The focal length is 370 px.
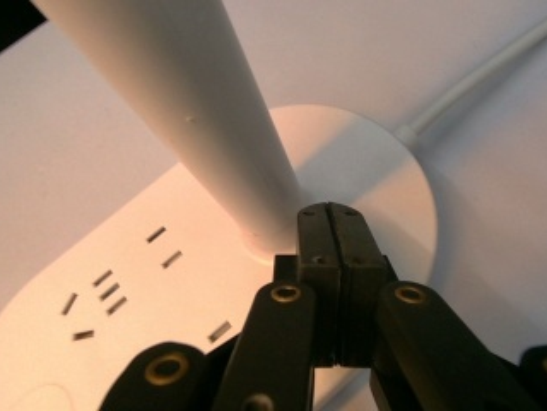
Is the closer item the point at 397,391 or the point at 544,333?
the point at 397,391

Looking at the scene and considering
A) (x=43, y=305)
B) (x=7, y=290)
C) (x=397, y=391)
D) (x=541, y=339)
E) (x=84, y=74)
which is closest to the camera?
(x=397, y=391)

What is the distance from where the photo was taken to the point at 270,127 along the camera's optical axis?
2.93 inches

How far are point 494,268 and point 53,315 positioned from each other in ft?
0.519

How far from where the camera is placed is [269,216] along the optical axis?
0.280ft

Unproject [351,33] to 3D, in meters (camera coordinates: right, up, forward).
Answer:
(0.042, 0.093, 0.199)

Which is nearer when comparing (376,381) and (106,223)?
(376,381)

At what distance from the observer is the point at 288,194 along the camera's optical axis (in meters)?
0.084

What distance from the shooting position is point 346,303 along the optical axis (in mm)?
72

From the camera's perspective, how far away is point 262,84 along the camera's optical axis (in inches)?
7.88

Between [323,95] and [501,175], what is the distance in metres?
0.089

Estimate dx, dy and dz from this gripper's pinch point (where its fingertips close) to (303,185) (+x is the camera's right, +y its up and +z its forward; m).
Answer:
(-0.003, 0.013, 0.018)

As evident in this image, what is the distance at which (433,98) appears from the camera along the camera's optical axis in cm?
16.8

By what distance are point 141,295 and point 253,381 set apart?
9.1cm

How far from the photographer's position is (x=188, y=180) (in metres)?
0.145

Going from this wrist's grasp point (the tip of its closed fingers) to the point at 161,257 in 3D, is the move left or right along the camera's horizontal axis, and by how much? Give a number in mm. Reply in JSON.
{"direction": "left", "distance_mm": 53}

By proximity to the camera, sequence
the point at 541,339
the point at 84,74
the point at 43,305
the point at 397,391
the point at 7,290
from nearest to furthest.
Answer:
the point at 397,391 < the point at 541,339 < the point at 43,305 < the point at 7,290 < the point at 84,74

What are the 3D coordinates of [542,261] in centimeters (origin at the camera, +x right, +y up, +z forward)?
(9.5, -2.0, 12.6)

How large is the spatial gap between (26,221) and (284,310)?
0.632 feet

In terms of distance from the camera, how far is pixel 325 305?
7.2 cm

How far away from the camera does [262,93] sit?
0.648 ft

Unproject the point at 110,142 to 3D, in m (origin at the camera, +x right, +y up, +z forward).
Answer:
(-0.091, 0.035, 0.210)

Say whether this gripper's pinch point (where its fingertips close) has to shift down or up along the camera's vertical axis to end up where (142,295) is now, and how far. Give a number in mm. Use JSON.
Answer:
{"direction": "down", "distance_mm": 24}

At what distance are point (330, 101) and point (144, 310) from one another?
0.411 feet

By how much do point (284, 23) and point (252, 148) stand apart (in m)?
0.169

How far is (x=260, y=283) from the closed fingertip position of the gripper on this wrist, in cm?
2.6

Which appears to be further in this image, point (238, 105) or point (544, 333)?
point (544, 333)
